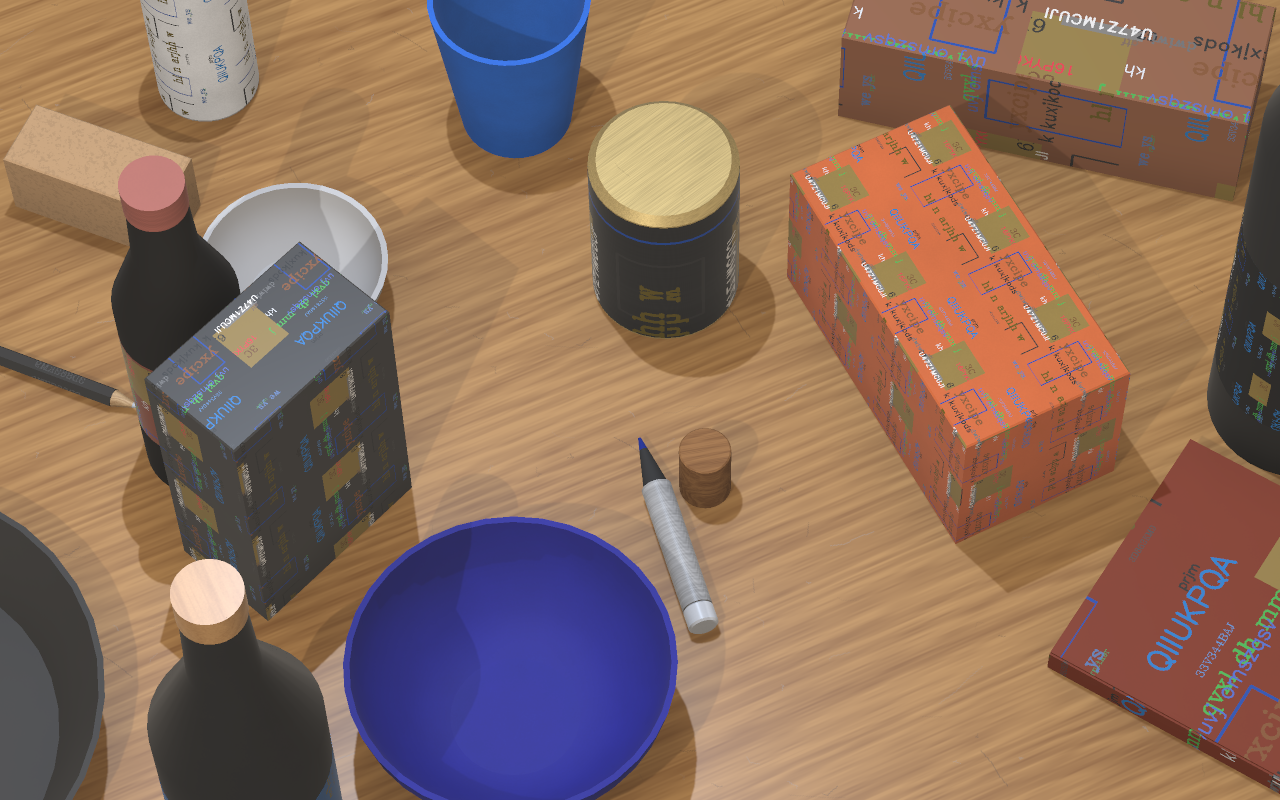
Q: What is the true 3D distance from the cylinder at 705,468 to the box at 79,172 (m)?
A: ~0.36 metres
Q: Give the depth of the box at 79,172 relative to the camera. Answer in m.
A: ~2.02 metres
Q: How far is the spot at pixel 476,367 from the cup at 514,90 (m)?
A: ~0.14 metres
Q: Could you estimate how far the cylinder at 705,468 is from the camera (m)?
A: ~1.94 metres
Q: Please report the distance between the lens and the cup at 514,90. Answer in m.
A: ~2.01 metres
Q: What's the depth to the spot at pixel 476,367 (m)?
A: ~2.01 metres
